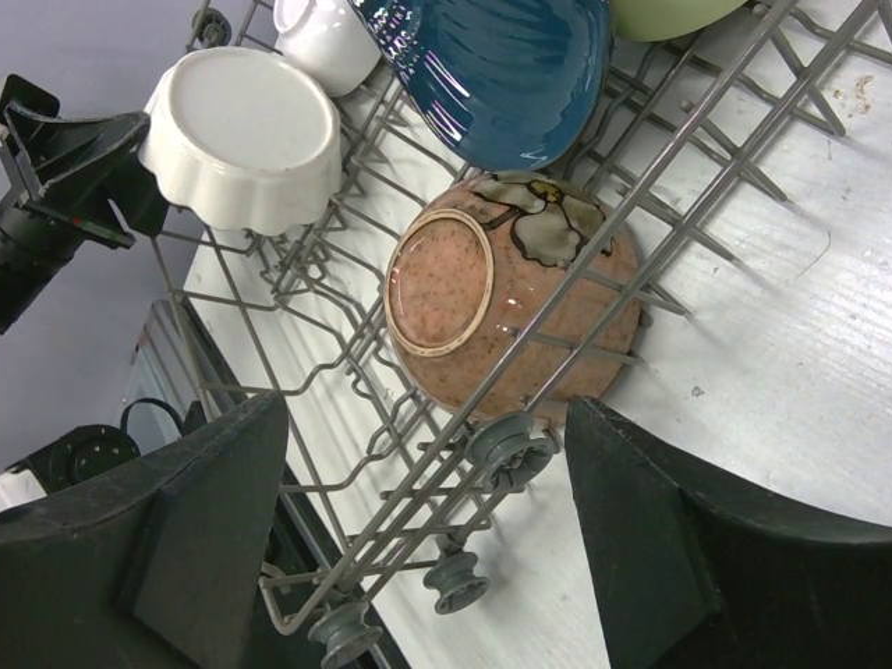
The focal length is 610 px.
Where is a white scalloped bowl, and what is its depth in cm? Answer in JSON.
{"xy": [243, 159], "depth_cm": 38.4}
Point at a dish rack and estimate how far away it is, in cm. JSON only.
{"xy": [332, 331], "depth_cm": 44.1}
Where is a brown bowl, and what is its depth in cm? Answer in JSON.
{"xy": [488, 247], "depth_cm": 24.7}
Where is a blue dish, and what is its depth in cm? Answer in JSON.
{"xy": [496, 62], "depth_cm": 28.9}
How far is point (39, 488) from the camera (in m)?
0.413
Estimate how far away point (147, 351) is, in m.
0.710
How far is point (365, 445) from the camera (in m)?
0.399
